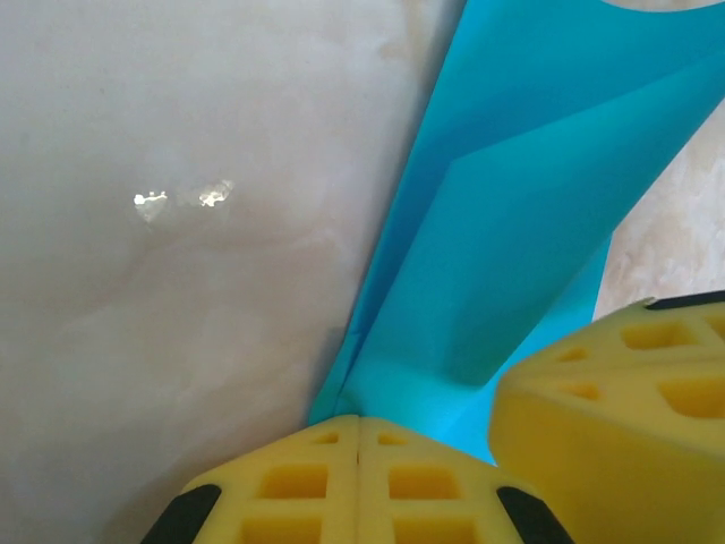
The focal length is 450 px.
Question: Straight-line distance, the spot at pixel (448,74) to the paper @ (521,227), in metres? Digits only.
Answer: 0.040

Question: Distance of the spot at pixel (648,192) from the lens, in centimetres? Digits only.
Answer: 15.9

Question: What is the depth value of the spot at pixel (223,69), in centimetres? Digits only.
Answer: 6.7

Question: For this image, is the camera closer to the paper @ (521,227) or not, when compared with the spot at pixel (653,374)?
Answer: Nope

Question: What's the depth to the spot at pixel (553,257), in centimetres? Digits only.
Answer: 11.5

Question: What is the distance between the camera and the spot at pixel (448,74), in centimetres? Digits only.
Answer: 9.1

